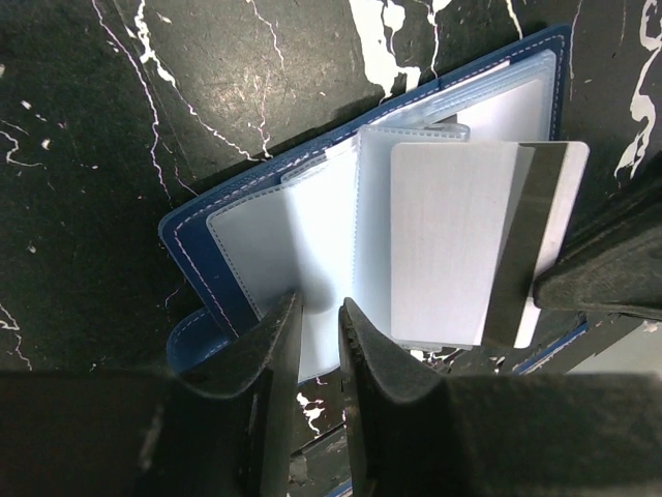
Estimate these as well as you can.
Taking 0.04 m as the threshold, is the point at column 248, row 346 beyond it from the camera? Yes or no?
yes

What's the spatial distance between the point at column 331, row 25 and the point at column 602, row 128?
0.157 m

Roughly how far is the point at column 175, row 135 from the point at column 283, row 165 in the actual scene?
0.032 m

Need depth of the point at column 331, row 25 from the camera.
0.113 m

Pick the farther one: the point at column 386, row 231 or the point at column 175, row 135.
the point at column 386, row 231

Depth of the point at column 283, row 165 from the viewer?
0.125 m

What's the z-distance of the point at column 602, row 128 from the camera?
0.195 m

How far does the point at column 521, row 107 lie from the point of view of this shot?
0.150 m

